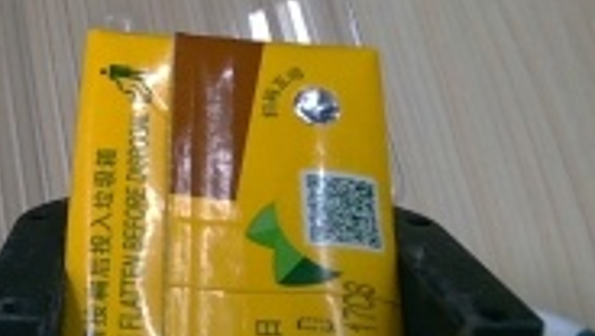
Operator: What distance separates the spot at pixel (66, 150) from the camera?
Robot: The camera is 0.306 m from the spot at pixel (66, 150).
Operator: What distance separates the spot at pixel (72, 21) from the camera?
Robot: The camera is 0.329 m from the spot at pixel (72, 21).
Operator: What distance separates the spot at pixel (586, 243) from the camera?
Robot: The camera is 0.367 m from the spot at pixel (586, 243).
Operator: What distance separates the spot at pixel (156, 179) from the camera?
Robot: The camera is 0.083 m from the spot at pixel (156, 179).
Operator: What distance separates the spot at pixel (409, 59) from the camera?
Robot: The camera is 0.375 m from the spot at pixel (409, 59).
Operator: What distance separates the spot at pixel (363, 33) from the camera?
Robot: The camera is 0.373 m from the spot at pixel (363, 33).
